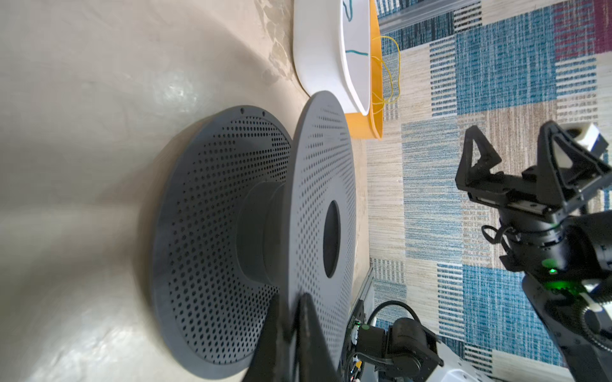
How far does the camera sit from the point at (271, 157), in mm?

198 millimeters

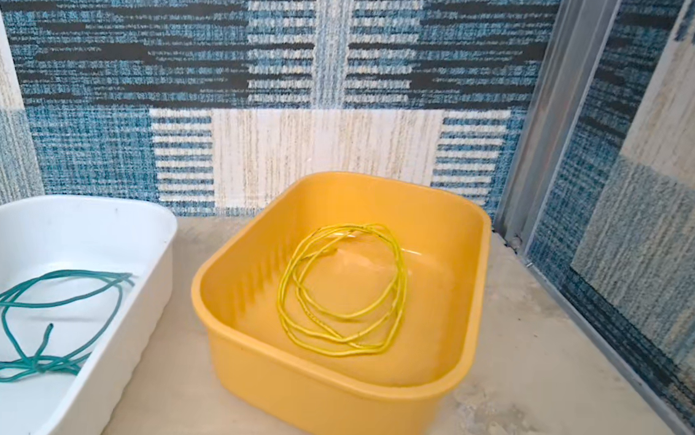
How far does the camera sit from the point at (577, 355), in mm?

340 millimeters

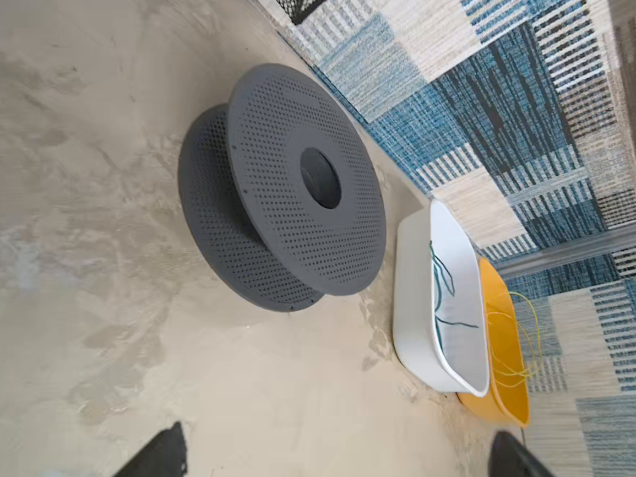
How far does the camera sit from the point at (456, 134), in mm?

626 millimeters

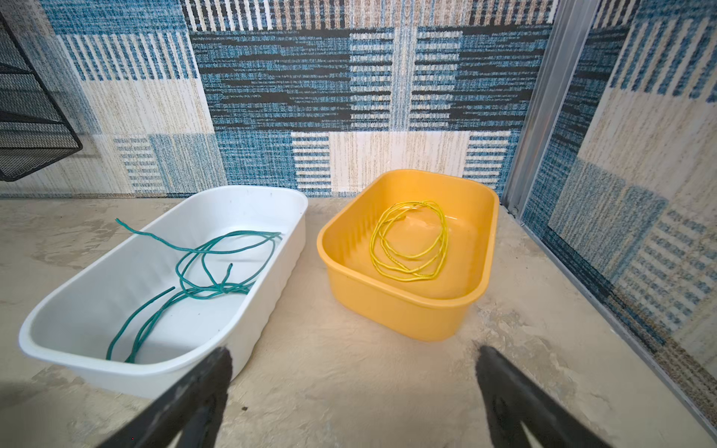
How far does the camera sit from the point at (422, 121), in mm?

447 millimeters

